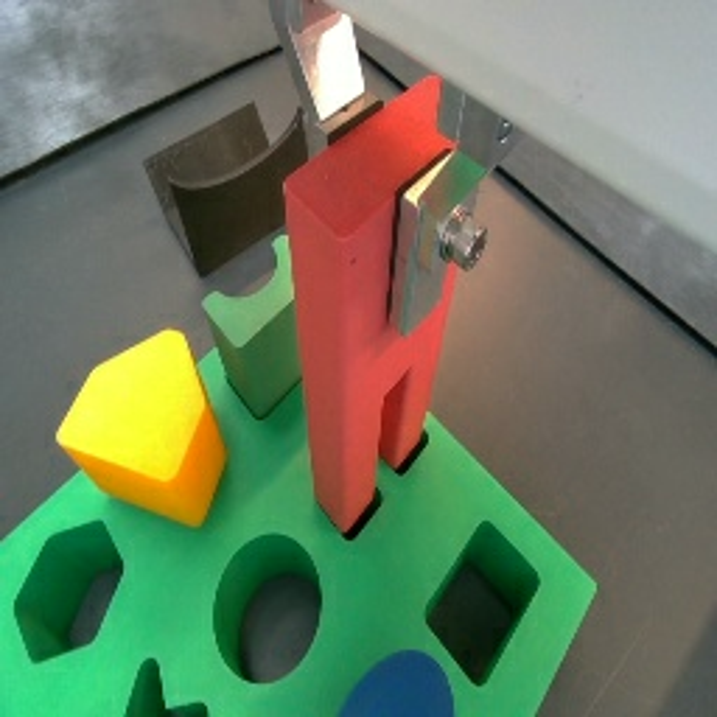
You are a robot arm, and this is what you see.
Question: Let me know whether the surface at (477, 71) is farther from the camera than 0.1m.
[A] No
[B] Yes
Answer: [A] No

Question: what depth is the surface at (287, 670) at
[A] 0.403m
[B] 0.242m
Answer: [B] 0.242m

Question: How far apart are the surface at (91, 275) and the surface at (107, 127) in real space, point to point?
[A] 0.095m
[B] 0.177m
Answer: [B] 0.177m

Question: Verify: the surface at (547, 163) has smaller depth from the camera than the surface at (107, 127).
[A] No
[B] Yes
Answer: [B] Yes

